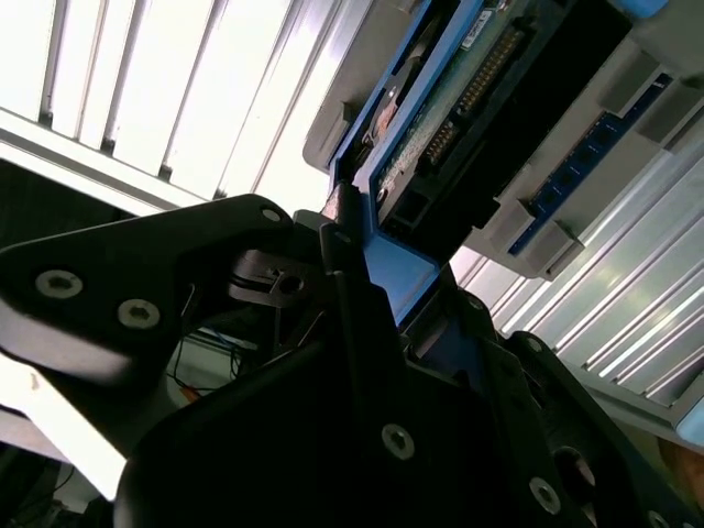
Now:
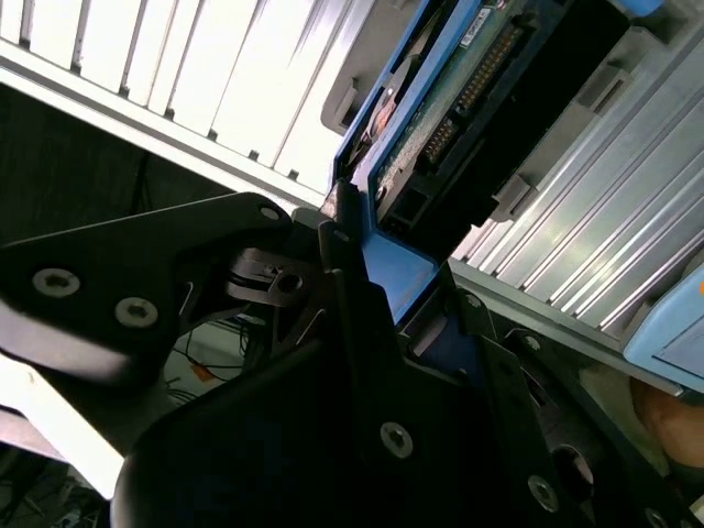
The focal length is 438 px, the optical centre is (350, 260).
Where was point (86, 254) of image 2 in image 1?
on the gripper
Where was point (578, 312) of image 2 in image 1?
[619, 377]
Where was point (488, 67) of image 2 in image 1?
moved
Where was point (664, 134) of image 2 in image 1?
out of view
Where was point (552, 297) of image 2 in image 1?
[589, 360]
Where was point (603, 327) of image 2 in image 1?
[649, 393]
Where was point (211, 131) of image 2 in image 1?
[163, 168]
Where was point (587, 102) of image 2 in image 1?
[656, 136]
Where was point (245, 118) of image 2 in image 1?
[206, 153]
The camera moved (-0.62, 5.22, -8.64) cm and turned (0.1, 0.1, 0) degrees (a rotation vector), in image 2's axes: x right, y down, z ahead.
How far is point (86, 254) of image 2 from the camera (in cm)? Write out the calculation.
Same point in image 1: it moves with the camera, so can't triangulate
Estimated depth ≈ 7.7 cm
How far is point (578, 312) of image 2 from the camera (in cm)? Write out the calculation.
Same point in image 1: (619, 377)
Lens distortion: small
Corrected for the turn = (619, 377) rotated by (-0.1, -0.1, 0) degrees = (618, 378)
Disparity in y = 378 − 312 = 66 px
Pixels from centre = 378 − 260 = 118 px
Depth = (focal length × move down − pixels from centre × move ahead) / disparity = (438 × 5.22 − 118 × (-8.64)) / 66 = (2286.36 − (-1019.52)) / 66 = 3305.88 / 66 = 50.1 cm
